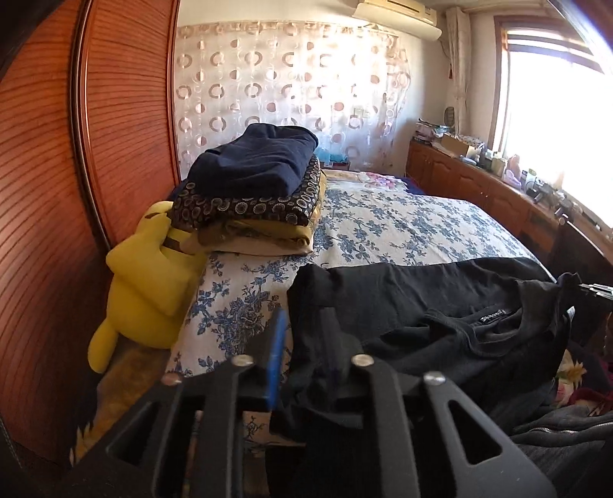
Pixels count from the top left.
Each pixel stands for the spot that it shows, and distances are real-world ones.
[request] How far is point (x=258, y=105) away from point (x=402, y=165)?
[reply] 1575 mm
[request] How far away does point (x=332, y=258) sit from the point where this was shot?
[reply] 319 mm
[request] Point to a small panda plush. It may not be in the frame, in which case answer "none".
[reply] none
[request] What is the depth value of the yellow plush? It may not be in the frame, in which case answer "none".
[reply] 349 mm
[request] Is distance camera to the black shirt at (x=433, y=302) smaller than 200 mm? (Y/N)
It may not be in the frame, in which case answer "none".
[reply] N
